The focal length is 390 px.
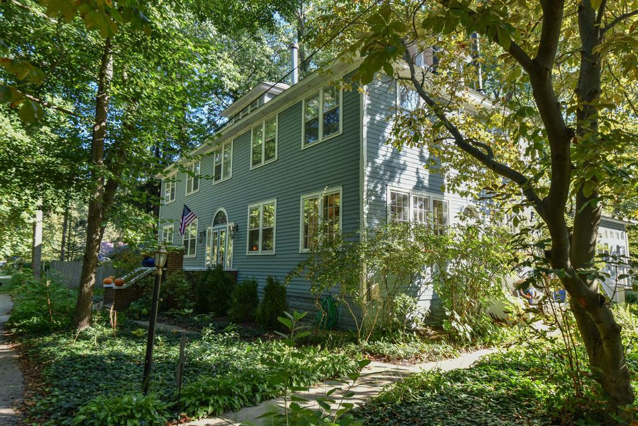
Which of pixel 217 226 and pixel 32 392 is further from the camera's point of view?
pixel 217 226

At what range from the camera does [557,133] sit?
2928 millimetres

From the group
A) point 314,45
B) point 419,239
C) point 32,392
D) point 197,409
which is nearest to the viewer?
point 197,409

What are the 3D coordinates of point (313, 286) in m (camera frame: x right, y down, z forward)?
(-0.12, 1.46, 7.71)

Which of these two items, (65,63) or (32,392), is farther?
(65,63)

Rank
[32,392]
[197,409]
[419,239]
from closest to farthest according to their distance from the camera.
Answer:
1. [197,409]
2. [32,392]
3. [419,239]

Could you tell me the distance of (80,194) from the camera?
968 cm

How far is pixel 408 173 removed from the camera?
35.0 feet

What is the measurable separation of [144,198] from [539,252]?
9414 millimetres

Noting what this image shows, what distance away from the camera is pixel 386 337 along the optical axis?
7984 millimetres

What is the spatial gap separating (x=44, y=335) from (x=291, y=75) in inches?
439

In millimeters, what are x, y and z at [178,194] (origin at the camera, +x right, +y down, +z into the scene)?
(-7527, -968, 20734)

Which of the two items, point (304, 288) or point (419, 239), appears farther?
point (304, 288)

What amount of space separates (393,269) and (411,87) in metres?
5.49

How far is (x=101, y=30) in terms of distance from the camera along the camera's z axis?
6.97 feet

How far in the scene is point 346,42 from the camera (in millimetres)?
7539

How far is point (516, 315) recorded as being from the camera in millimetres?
4301

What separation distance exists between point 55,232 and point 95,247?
138 ft

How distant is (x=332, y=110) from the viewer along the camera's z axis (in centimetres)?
1080

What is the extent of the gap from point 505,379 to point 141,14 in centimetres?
580

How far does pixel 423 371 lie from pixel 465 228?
4.35 meters

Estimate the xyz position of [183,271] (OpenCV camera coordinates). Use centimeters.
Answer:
(-475, 203, 1358)

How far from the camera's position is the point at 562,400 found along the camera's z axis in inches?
152
